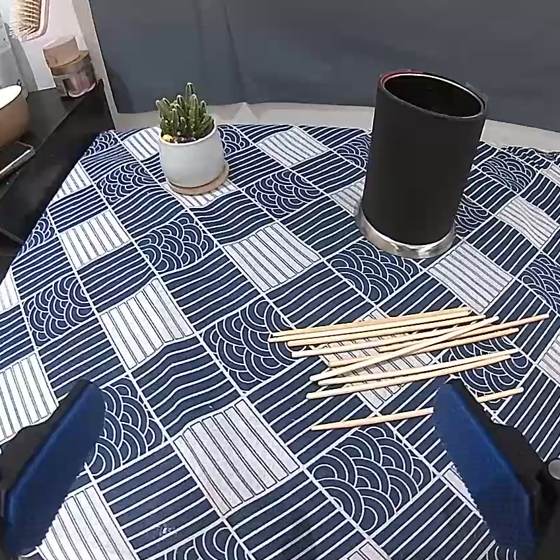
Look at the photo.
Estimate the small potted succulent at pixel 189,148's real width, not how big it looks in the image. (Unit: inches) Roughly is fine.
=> 3 inches, roughly.
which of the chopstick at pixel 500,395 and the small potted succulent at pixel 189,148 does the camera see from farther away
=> Farther: the small potted succulent
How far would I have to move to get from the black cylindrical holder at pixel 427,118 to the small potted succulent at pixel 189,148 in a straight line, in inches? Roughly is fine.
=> It's about 10 inches.
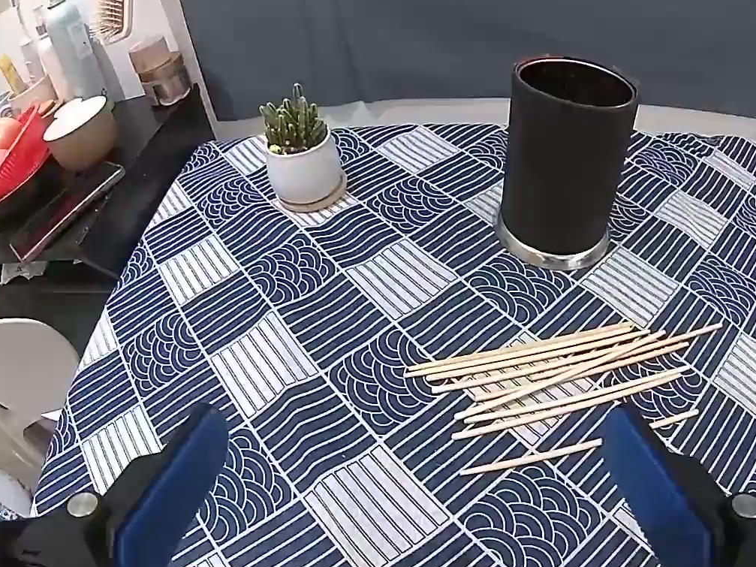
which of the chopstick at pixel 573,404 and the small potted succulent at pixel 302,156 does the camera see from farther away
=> Farther: the small potted succulent
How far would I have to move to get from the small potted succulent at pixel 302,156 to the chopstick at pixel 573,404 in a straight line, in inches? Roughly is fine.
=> It's about 13 inches.
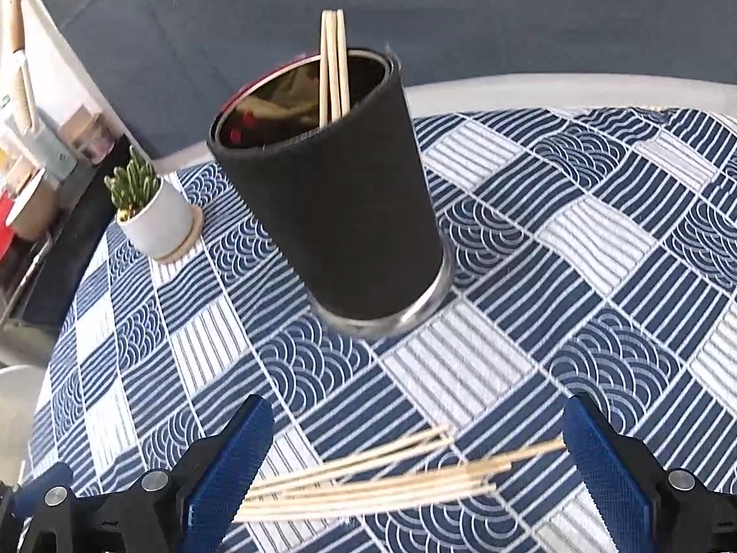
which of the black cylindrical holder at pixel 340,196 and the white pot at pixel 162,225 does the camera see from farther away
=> Farther: the white pot
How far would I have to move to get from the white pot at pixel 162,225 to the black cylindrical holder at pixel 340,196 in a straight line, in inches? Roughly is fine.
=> It's about 11 inches.
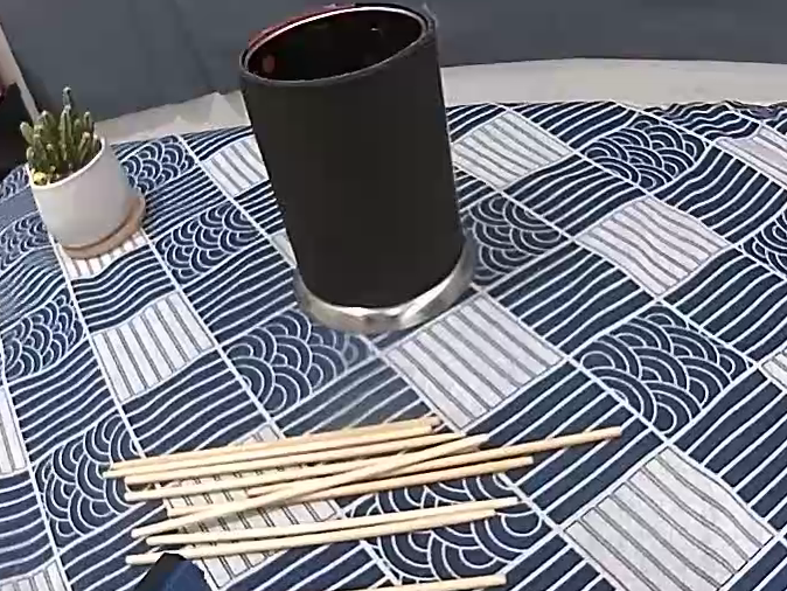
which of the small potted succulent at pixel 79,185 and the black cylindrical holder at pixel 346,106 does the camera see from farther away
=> Farther: the small potted succulent
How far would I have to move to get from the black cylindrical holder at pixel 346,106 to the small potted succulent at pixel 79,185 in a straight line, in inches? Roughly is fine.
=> It's about 11 inches.
